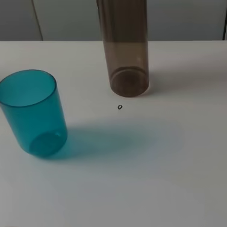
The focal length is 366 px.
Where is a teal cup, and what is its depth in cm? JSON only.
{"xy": [32, 112], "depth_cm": 42.1}
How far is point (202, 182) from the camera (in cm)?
45.7
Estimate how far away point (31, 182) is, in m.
0.455
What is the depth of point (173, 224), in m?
0.418
